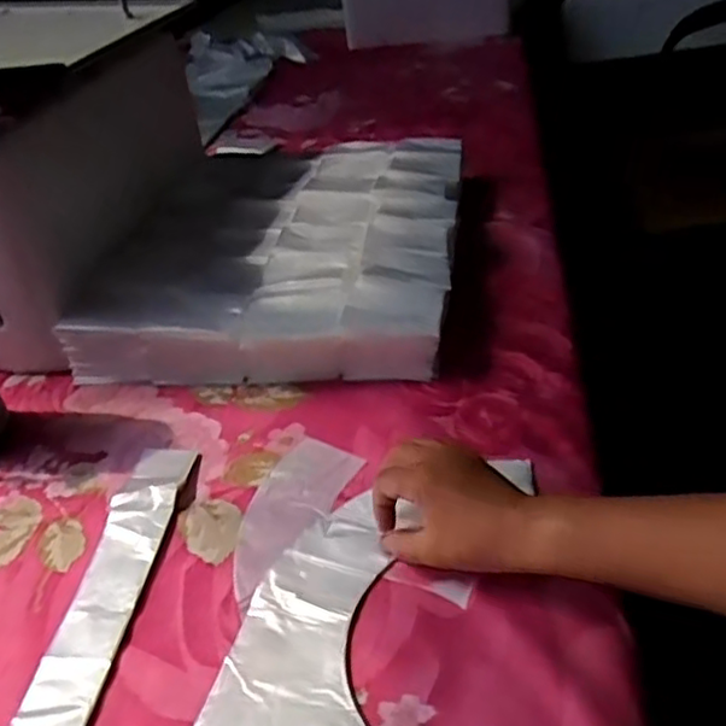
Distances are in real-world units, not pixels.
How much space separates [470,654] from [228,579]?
171mm

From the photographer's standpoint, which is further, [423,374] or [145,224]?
[145,224]

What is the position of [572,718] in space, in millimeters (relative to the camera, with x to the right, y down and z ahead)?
(113, 191, 407)

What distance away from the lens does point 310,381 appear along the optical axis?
0.67 m

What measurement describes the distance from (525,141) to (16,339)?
743mm

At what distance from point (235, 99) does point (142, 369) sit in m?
0.79

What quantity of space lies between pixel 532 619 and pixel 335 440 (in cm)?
22.1

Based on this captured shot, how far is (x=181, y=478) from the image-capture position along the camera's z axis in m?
0.59

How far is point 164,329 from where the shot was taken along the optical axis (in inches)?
25.96

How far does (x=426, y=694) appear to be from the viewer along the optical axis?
0.43m

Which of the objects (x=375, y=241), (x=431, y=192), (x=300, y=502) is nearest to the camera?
(x=300, y=502)

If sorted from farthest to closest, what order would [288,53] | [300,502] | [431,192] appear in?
[288,53], [431,192], [300,502]

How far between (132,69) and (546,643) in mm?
639

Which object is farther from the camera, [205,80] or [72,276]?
[205,80]

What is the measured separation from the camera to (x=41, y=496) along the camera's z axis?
59.7cm

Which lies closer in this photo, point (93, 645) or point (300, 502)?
point (93, 645)

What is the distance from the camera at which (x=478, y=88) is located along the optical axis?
127.9 cm

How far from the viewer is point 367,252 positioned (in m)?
0.72

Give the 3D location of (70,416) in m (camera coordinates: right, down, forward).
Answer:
(-0.262, 0.048, 0.675)

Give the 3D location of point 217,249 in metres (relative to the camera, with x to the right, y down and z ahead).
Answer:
(-0.147, -0.115, 0.761)

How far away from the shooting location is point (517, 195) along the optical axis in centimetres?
91.6

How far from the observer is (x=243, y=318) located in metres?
0.67

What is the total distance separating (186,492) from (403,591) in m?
0.19
